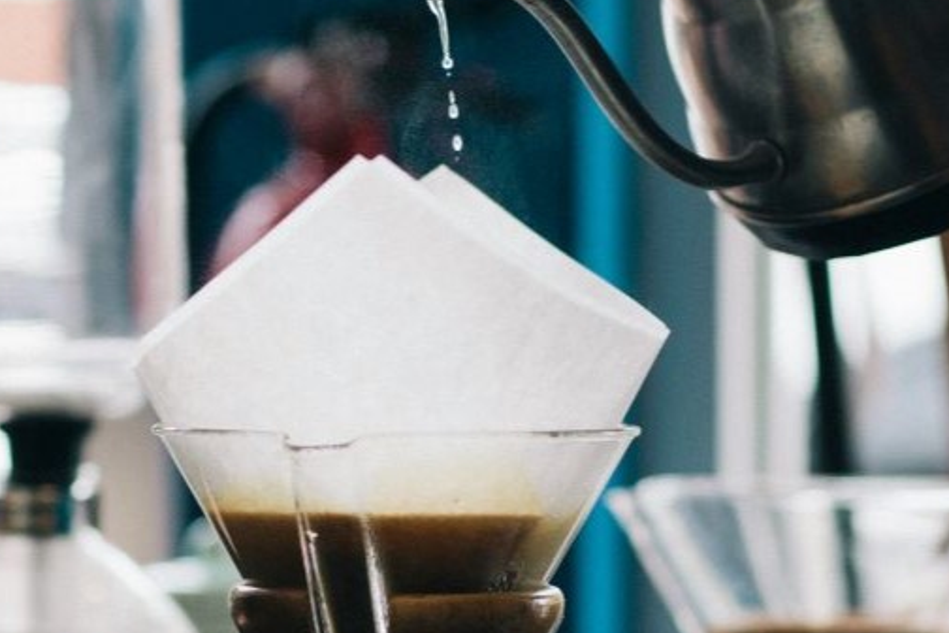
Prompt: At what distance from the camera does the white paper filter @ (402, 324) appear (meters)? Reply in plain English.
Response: The z-distance from the camera to the white paper filter @ (402, 324) is 1.263 m.

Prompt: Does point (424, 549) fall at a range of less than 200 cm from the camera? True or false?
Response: True

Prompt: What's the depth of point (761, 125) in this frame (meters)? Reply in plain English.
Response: Point (761, 125) sits 1.342 m from the camera.

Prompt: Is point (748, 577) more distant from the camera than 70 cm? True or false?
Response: True

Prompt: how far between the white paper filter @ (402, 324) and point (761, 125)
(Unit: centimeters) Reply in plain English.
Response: The white paper filter @ (402, 324) and point (761, 125) sit about 14.2 cm from each other.

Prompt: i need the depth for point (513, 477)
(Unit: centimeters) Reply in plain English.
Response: Looking through the camera, point (513, 477) is about 125.1 cm away.

